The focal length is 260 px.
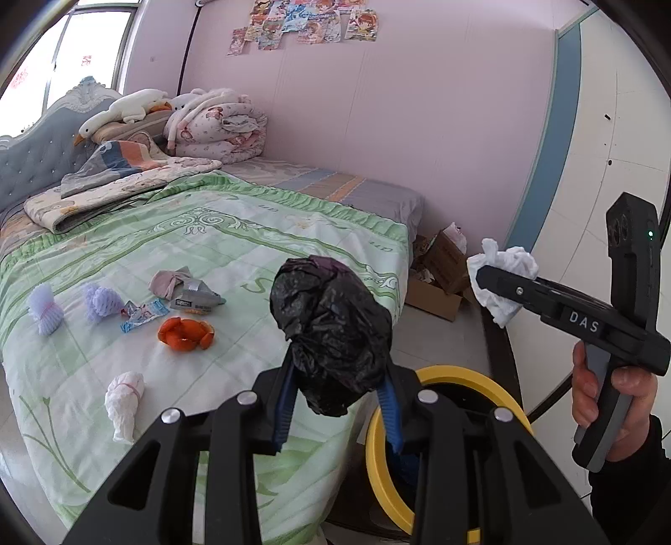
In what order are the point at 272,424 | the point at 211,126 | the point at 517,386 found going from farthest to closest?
the point at 211,126, the point at 517,386, the point at 272,424

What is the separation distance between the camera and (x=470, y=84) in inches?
40.38

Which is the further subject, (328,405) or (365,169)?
(365,169)

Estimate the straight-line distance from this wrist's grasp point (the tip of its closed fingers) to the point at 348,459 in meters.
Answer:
0.193

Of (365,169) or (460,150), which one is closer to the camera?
(460,150)

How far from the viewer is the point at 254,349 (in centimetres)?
31.0

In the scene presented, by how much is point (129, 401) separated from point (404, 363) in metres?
1.059

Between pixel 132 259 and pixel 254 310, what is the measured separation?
0.314 m

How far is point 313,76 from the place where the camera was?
51.42 inches

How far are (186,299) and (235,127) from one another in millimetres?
1416

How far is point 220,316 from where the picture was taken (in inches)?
13.45

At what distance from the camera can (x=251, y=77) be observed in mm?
1410

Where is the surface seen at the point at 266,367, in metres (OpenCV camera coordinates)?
(-0.084, 0.099, 0.292)

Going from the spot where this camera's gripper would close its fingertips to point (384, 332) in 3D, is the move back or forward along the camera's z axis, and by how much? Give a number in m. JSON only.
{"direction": "back", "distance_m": 0.031}

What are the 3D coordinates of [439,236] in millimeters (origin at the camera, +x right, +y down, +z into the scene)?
(575, -275, 1341)

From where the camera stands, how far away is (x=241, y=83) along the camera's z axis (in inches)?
57.27

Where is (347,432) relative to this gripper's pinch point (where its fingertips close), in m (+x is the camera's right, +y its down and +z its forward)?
(0.013, 0.125, 0.120)

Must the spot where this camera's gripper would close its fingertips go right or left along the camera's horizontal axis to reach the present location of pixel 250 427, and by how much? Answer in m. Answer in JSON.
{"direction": "left", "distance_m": 0.026}

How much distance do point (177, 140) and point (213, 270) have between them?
1437mm

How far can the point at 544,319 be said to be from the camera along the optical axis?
0.395 ft

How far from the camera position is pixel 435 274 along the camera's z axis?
4.643ft

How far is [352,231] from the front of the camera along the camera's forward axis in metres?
0.700

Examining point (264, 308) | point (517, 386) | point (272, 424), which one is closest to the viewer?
point (272, 424)

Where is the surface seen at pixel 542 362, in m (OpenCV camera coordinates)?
(0.771, 0.287, 0.702)

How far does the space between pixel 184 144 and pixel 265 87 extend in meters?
0.739

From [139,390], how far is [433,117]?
171.7 cm

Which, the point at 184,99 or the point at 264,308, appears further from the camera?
the point at 184,99
